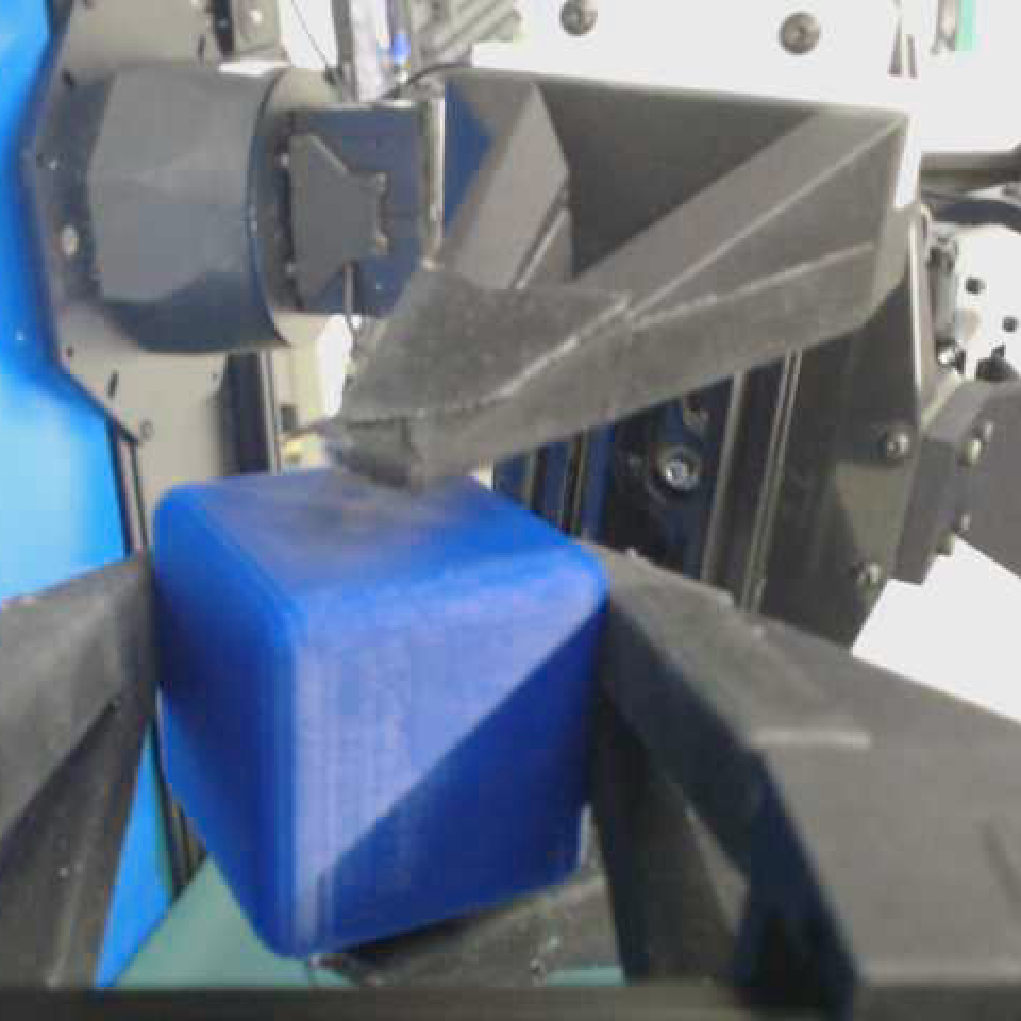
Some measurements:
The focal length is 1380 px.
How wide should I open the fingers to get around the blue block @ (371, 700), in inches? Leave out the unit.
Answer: 2
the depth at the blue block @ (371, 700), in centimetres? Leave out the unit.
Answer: 12
